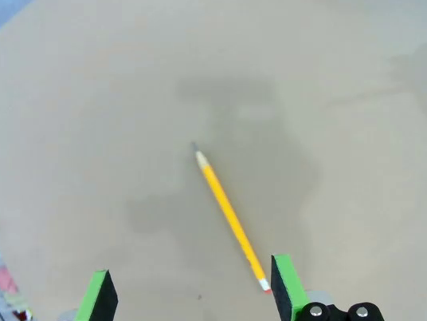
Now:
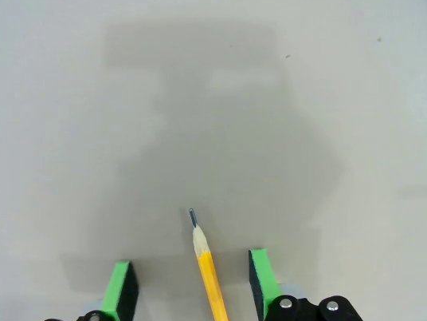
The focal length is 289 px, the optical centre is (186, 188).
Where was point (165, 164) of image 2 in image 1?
[175, 123]
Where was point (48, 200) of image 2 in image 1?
[116, 161]
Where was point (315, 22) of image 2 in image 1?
[233, 30]
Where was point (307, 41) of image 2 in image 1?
[231, 41]
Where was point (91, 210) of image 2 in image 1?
[141, 160]
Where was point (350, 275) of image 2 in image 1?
[312, 170]
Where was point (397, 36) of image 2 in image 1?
[286, 17]
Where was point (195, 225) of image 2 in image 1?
[198, 152]
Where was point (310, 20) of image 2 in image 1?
[230, 30]
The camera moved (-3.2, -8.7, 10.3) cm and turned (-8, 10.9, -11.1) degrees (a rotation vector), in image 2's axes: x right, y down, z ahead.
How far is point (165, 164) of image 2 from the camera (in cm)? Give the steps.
In image 1: (175, 123)
Lens distortion: small
Corrected for the turn = (175, 123) rotated by (8, -10.9, 11.1) degrees = (135, 71)
Disparity in y = 71 - 164 = -93 px
Pixels from centre = 71 - 188 = -117 px
Depth = (focal length × move down - pixels from centre × move ahead) / disparity = (289 × (-8.7) - (-117) × 10.3) / (-93) = (-2514.3 - (-1205.1)) / (-93) = -1309.2 / (-93) = 14.1 cm
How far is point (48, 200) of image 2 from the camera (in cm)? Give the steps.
In image 1: (116, 161)
Lens distortion: too large to triangulate
Depth by eye ≈ 14.5 cm
